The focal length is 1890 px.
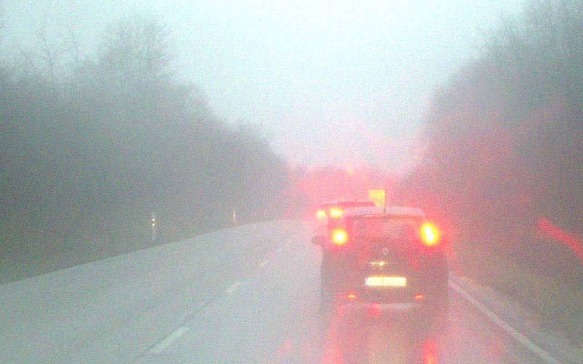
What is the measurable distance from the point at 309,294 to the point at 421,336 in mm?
1482

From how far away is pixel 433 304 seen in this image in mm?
23416

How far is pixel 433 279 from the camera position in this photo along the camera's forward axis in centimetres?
2351

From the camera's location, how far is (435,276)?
23.5 metres

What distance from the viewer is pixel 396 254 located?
23.5m

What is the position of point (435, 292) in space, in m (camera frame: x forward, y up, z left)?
(23.46, -1.37, -1.79)

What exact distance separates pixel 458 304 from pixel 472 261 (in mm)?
588

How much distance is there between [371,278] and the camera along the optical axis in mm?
23472

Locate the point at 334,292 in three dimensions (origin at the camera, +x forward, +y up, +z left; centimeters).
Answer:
(2349, -136, -54)

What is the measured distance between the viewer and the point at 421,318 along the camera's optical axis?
23.4 m

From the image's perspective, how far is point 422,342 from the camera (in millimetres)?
23367

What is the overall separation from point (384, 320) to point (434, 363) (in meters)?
0.82

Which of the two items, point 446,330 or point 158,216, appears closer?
point 446,330

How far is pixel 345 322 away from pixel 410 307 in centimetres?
84

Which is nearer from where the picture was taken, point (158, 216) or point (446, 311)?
point (446, 311)

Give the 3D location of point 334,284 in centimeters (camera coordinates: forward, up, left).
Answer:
(2350, -128, -53)

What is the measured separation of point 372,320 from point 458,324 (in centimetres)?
107

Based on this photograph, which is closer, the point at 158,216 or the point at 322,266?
the point at 322,266

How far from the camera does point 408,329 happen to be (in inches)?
923

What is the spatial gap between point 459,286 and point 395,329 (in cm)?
96

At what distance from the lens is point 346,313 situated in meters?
23.5
